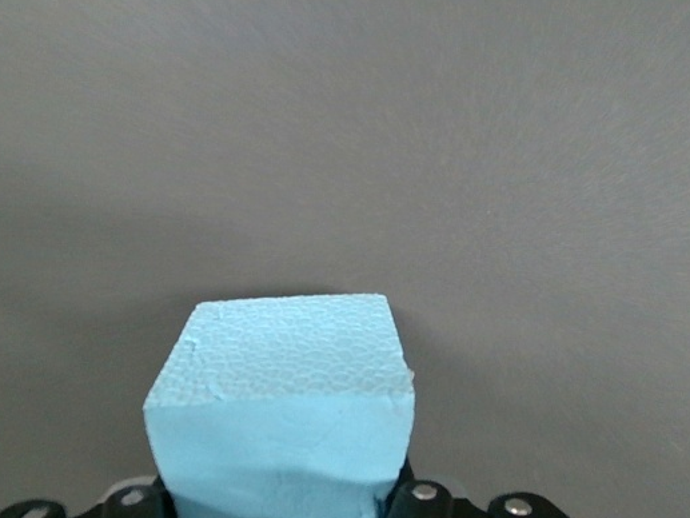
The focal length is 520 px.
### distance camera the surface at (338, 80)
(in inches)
7.1

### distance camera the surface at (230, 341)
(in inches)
5.2

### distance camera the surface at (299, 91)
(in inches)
7.1

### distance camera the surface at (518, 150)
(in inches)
7.2

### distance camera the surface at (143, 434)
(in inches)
7.7

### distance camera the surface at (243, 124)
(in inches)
7.1

